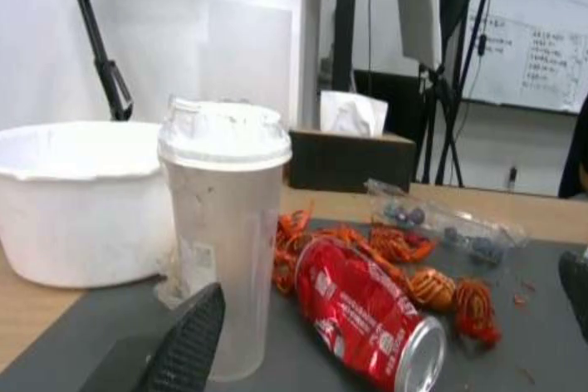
Estimate the actual length of the can at (365, 318). I need it in cm. Round it.

14 centimeters.

For this photo, is the white bowl or the cup at (223, 152) closer to the camera?

The cup.

Can you tell how far the can at (365, 318) is from the camera? I need it in cm. Round it.

31 centimeters.

